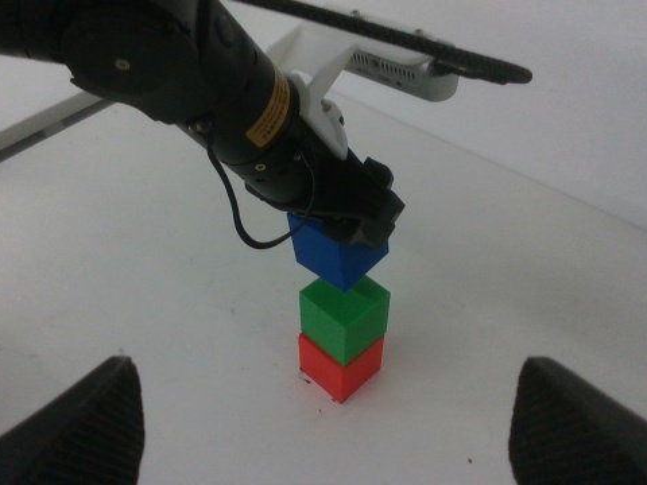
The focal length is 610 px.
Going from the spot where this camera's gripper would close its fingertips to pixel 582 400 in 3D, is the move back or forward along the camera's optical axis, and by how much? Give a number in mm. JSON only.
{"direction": "back", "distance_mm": 21}

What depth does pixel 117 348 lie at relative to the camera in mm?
544

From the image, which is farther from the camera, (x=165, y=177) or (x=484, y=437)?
(x=165, y=177)

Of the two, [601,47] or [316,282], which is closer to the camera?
[316,282]

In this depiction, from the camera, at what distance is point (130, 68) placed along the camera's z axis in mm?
239

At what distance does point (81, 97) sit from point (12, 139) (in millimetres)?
108

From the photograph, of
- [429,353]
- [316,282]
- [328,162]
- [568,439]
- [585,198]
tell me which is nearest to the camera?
[568,439]

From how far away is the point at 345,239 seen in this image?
0.38 meters

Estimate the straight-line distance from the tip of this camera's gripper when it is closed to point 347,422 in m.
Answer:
0.40

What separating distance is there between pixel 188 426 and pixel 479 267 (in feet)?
1.04

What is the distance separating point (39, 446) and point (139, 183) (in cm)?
64.8

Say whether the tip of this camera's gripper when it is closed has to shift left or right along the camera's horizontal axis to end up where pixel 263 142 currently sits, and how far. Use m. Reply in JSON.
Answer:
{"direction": "left", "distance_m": 0.031}

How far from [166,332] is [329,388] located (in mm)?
162

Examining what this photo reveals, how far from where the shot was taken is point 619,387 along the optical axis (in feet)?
1.74

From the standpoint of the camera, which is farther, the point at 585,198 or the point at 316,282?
the point at 585,198

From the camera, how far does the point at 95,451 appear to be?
0.09m

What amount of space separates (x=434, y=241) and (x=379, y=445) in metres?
0.23

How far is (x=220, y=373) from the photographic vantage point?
528 mm

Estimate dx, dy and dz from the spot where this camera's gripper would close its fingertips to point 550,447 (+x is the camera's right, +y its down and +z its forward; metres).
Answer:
(0.037, 0.003, -0.014)

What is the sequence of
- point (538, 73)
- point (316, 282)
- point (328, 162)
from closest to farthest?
point (328, 162) → point (316, 282) → point (538, 73)

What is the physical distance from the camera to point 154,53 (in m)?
0.23

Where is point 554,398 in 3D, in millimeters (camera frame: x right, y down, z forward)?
(38, 26, 103)

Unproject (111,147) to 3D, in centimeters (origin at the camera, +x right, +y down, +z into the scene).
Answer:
(-26.1, -11.7, 74.1)

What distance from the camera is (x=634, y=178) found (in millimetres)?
633

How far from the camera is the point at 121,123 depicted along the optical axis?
77.6cm

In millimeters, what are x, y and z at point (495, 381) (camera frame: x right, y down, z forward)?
(146, 119, 530)

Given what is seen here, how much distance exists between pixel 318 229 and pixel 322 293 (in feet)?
0.25
